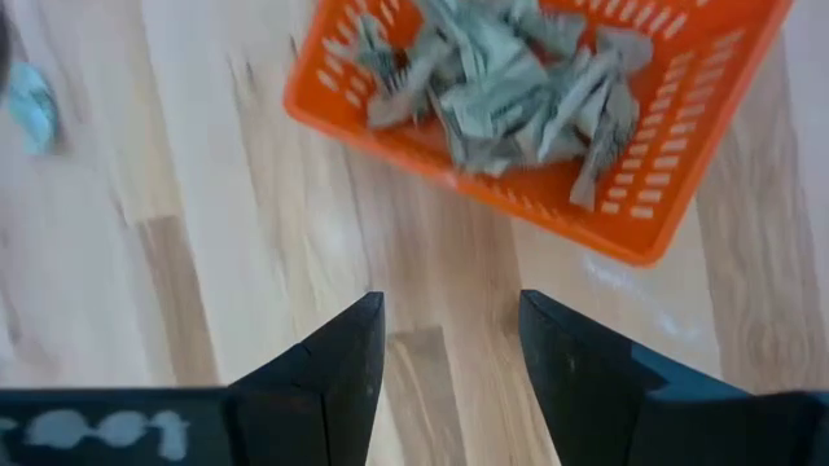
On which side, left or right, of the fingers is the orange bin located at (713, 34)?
Right
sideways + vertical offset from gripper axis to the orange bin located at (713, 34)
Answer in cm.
10.7 cm to the right, 7.5 cm up
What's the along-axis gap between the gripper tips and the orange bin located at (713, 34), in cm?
8.6 cm
